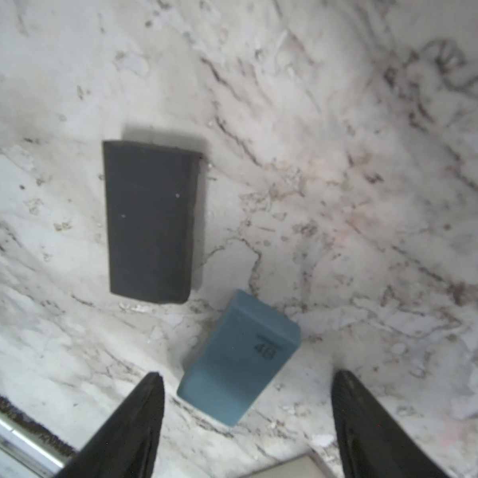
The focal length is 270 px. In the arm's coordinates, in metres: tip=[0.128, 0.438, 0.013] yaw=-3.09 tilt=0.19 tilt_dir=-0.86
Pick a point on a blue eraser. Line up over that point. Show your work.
Blue eraser: at (253, 342)
Spot straight below the gripper: (242, 390)
Error right in the picture: about 0.003 m
Error up in the picture: about 0.022 m
Picture right, in the arm's axes = (cos(yaw), sin(yaw)) = (cos(-3.09), sin(-3.09)) = (-0.999, -0.052)
Picture up, in the arm's axes = (-sin(yaw), cos(yaw)) = (0.052, -0.999)
Move = error right * picture right + error up * picture up = 0.003 * (-0.999, -0.052) + 0.022 * (0.052, -0.999) = (-0.002, -0.022) m
Goal = tip + move = (0.128, 0.438) + (-0.002, -0.022) = (0.126, 0.416) m
Length of the move = sqrt((-0.002)^2 + (-0.022)^2) = 0.022 m
Lined up before moving (within 0.02 m)? 0.022 >= 0.02, so no
